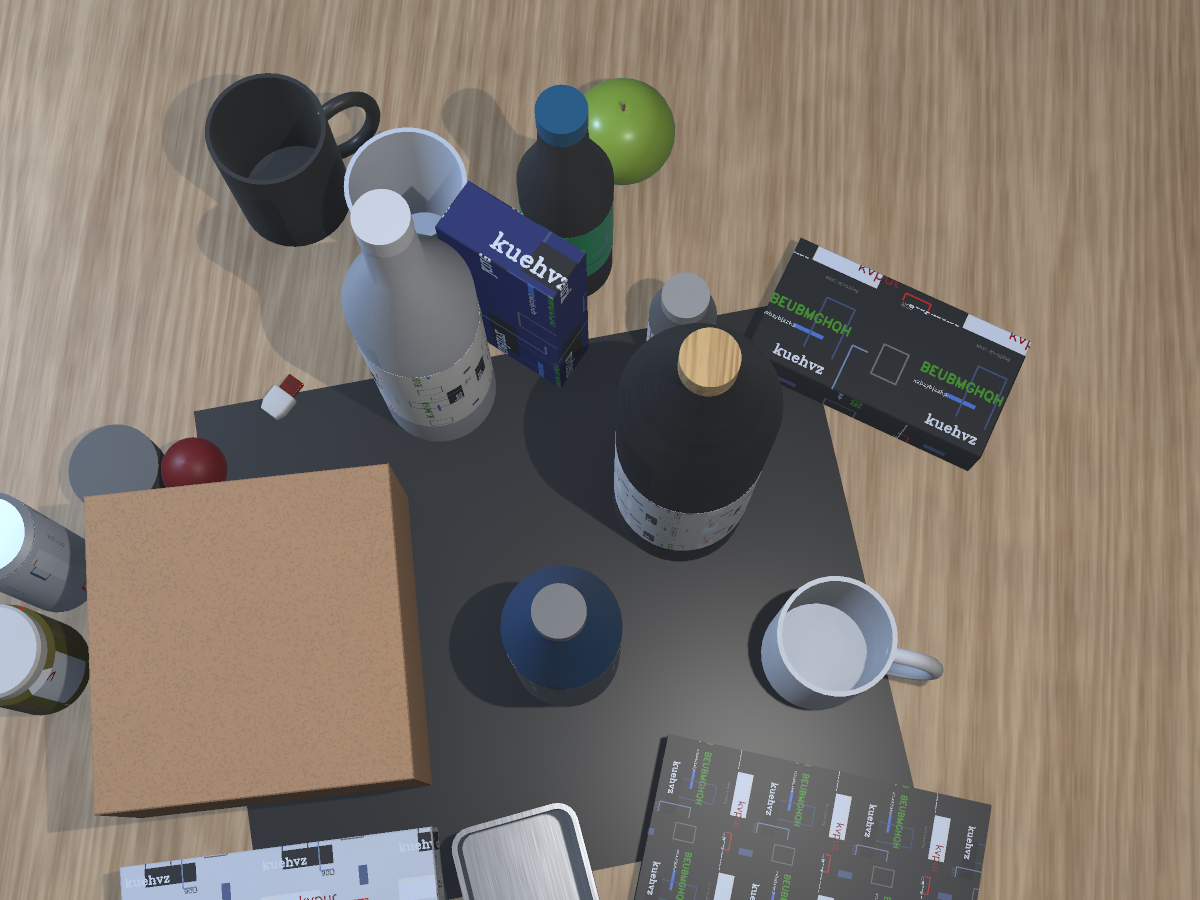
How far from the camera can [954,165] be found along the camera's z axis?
1.11 metres

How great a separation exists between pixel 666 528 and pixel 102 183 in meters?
0.49

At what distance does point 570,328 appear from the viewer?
0.99 meters

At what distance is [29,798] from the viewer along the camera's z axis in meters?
1.00

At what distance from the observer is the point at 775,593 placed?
1.04m

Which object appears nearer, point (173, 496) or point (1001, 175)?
point (173, 496)

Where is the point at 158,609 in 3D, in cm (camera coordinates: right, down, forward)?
(-26.3, 9.5, 93.5)

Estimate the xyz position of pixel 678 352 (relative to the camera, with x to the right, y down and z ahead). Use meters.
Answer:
(0.039, -0.049, 0.783)

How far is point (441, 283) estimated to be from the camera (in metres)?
0.86

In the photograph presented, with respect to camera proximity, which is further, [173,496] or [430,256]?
[173,496]

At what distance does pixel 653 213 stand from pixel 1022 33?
0.30 metres

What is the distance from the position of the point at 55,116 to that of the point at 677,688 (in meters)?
0.60

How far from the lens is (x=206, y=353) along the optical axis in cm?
107.8

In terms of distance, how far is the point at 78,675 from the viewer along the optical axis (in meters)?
1.00

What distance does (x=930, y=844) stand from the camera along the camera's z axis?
97.2cm

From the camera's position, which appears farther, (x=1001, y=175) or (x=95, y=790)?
(x=1001, y=175)

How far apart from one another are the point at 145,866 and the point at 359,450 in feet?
0.98
